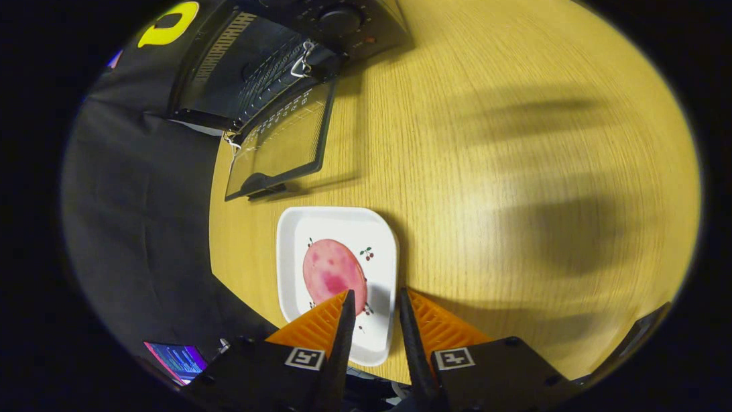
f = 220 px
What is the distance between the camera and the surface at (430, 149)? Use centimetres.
Looks like 13.7 centimetres.

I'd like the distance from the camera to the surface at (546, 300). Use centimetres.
It's about 8.2 centimetres away.

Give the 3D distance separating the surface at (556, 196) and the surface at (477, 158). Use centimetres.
~5.7 centimetres

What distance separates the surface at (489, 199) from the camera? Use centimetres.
I'd say 11.3 centimetres.

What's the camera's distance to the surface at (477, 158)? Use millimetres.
Roughly 117 millimetres from the viewpoint.

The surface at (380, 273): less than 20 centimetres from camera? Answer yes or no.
Yes.

